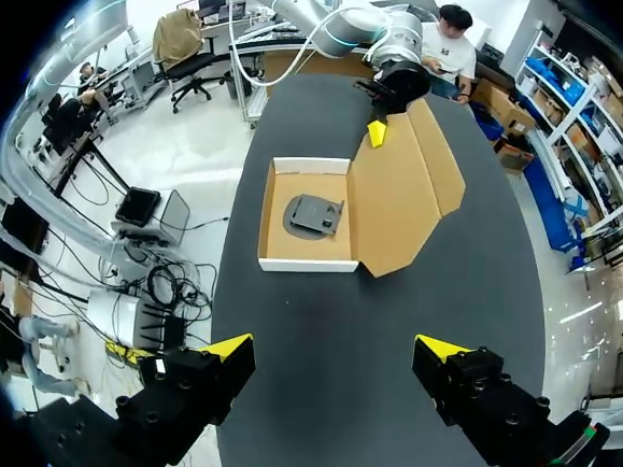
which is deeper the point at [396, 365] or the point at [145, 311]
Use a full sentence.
Looking at the point at [396, 365] and the point at [145, 311], the one further back is the point at [145, 311].
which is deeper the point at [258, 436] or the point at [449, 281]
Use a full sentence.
Looking at the point at [258, 436] and the point at [449, 281], the one further back is the point at [449, 281].
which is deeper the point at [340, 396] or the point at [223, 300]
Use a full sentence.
Looking at the point at [340, 396] and the point at [223, 300], the one further back is the point at [223, 300].
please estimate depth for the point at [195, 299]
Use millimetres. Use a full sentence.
Measured from the camera, the point at [195, 299] is 925 millimetres away.
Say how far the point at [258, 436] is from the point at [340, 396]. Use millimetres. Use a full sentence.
The straight-line distance between the point at [258, 436] and the point at [340, 396] is 146 millimetres.
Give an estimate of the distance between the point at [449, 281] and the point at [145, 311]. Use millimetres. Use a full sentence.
The 3D distance between the point at [449, 281] and the point at [145, 311] comes to 1101 millimetres.
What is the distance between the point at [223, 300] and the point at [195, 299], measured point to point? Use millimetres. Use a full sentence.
A string stretched from the point at [223, 300] to the point at [195, 299] would measure 751 millimetres.
